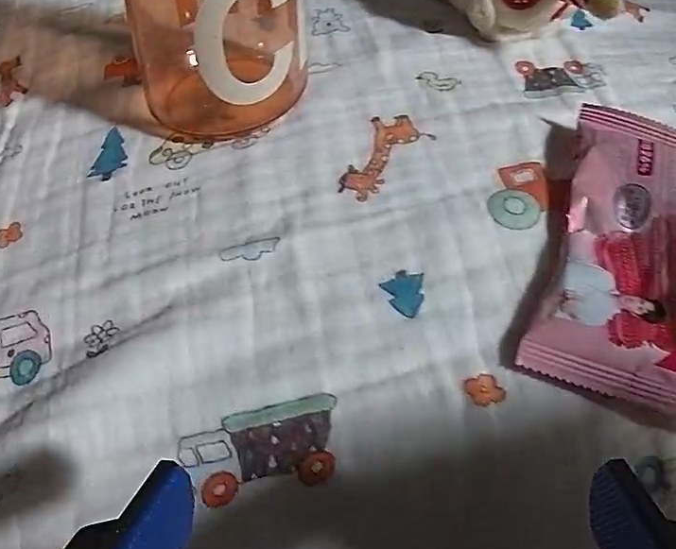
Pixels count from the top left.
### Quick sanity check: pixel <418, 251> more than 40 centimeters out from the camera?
no

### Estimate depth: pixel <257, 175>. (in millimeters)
The camera is 229 millimeters from pixel <257, 175>.

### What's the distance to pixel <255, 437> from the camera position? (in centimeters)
The camera is 17 centimeters from pixel <255, 437>.

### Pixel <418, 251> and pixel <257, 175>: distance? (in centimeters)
Approximately 7 centimeters.

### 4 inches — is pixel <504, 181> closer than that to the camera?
no

